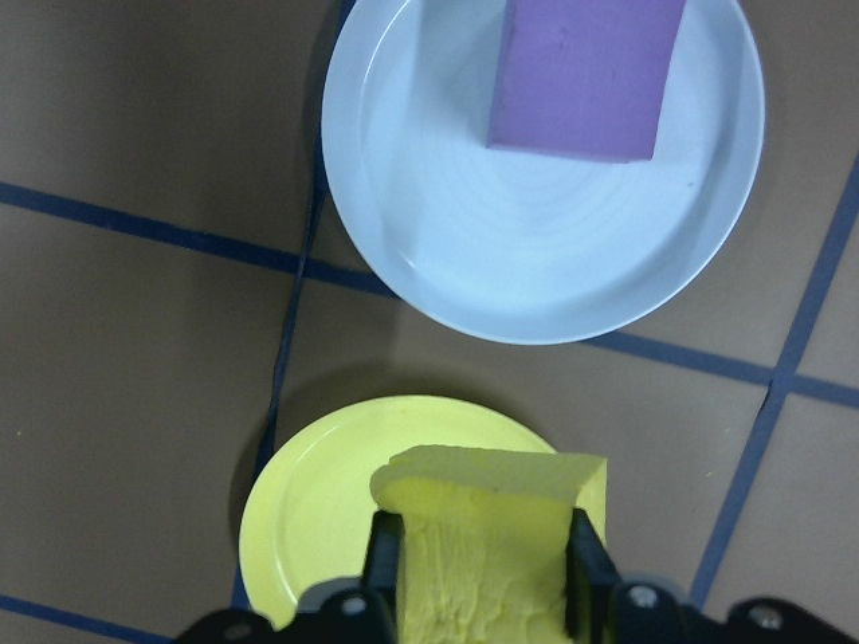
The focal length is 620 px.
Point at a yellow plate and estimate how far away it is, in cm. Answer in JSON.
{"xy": [304, 517], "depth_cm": 33.2}
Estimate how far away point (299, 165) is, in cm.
29.5
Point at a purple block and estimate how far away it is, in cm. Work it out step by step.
Position in the image: (583, 66)
Edges: (500, 61), (665, 84)
Apparent size = √((665 - 500)² + (84 - 61)²) = 167 px
Real size ≈ 5.9 cm
Depth = focal length × real size / apparent size = 620 × 5.9 / 167 = 21.9 cm
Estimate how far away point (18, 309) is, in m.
0.319
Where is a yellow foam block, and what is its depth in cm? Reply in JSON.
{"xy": [489, 517], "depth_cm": 14.6}
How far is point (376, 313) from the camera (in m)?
0.309
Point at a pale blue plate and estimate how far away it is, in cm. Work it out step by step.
Position in the image: (537, 255)
Edges: (328, 172), (754, 172)
Apparent size = 754 - 328 = 426 px
Real size ≈ 18.9 cm
Depth = focal length × real size / apparent size = 620 × 18.9 / 426 = 27.5 cm
